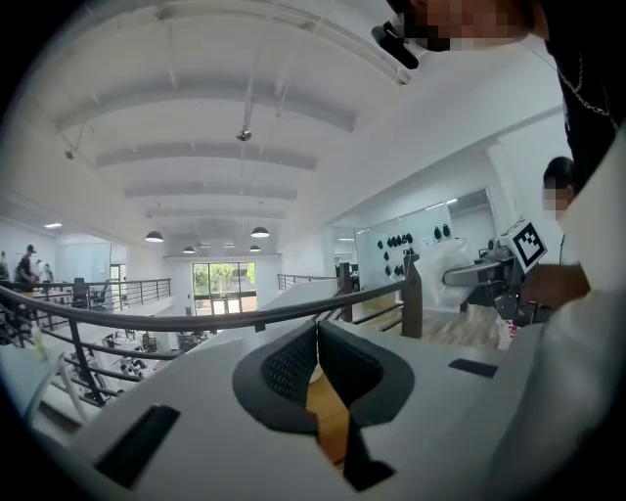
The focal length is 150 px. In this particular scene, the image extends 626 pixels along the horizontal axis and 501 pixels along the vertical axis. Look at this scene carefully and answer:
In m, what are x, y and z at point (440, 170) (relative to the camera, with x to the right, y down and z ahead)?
(1.543, -0.967, 1.349)

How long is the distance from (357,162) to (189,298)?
26.825ft

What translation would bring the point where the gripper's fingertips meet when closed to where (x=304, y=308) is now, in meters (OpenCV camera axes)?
(-0.066, 0.308, 0.758)

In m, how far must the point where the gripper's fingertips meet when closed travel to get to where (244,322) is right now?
0.781

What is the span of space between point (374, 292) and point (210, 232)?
657.7cm

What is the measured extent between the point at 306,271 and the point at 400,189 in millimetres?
3446

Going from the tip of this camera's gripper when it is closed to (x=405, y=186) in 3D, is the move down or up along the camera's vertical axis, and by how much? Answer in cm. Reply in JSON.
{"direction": "up", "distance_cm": 92.4}

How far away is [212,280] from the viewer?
5.809m

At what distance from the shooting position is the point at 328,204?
119.47 inches

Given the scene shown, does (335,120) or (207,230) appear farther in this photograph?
(207,230)

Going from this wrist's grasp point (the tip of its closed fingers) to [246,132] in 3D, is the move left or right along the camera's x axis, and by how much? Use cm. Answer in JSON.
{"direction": "left", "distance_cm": 80.7}

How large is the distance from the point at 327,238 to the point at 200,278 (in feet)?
19.666

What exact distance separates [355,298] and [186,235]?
7.255 meters

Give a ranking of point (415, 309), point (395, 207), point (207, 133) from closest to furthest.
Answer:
point (415, 309) → point (207, 133) → point (395, 207)

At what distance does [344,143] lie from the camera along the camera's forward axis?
239.1 centimetres

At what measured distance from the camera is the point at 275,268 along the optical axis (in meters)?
6.605

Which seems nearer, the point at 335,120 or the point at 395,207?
the point at 335,120

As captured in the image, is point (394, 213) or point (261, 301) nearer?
point (394, 213)

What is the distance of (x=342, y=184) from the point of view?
256.2 cm

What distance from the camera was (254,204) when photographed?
472.4 centimetres

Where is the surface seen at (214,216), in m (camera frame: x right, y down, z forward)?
(-3.470, -1.155, 4.538)

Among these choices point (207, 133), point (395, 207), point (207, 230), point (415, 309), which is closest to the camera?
point (415, 309)

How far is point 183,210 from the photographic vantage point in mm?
3977

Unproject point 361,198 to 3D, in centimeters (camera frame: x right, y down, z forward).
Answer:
(73.9, -80.9, 218.5)

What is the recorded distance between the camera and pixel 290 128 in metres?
2.203

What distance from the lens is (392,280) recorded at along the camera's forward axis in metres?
3.663

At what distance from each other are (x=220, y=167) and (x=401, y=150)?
143.25 inches
